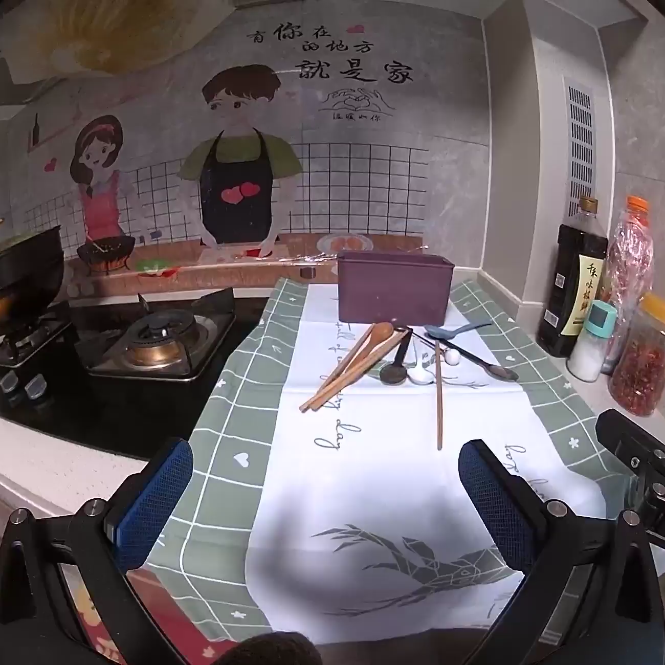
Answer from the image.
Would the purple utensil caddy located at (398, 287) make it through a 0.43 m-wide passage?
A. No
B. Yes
B
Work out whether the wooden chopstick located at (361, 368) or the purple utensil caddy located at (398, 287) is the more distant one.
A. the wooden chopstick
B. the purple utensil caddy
B
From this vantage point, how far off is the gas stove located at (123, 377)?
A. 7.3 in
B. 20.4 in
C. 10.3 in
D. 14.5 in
D
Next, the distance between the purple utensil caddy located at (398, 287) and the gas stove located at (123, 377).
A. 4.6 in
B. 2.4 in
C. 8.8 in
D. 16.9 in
D
